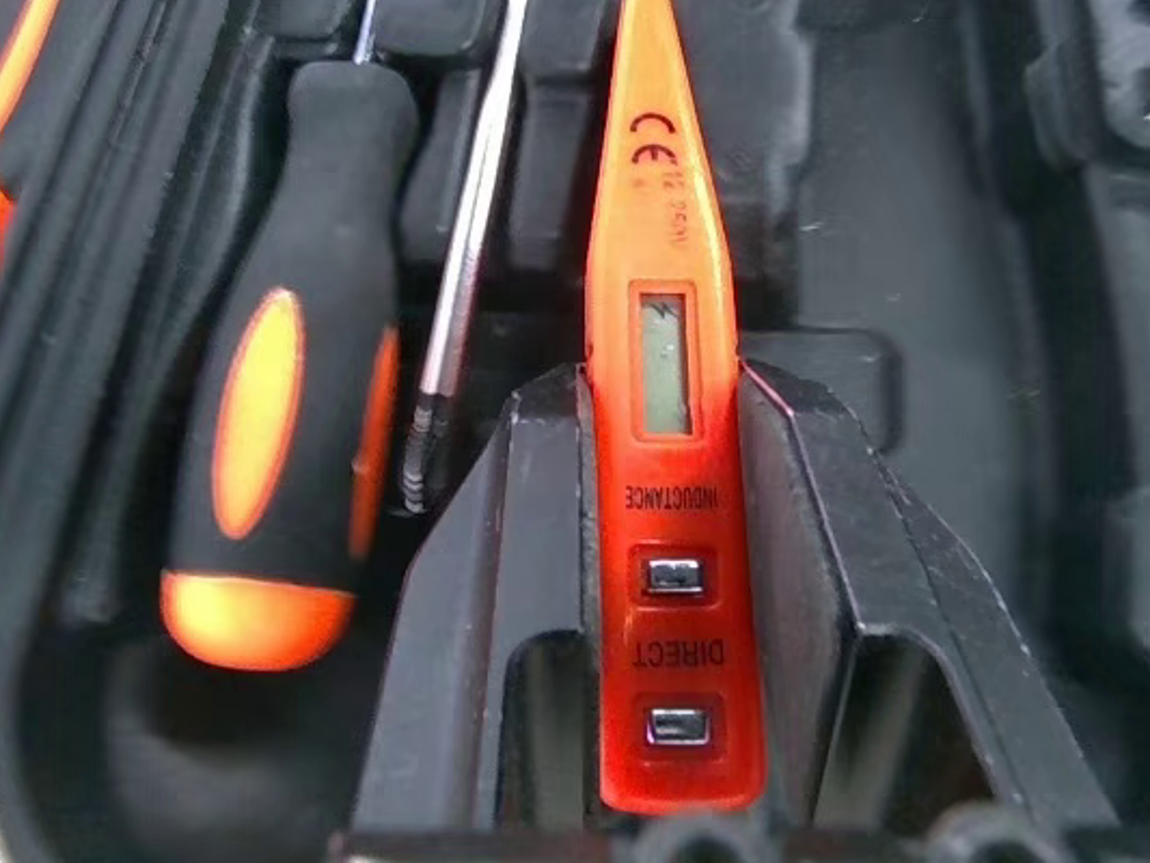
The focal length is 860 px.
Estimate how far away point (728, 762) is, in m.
0.082
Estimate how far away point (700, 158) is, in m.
0.104
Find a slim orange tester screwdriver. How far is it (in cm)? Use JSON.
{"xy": [669, 413], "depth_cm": 9.0}
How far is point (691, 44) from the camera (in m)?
0.123
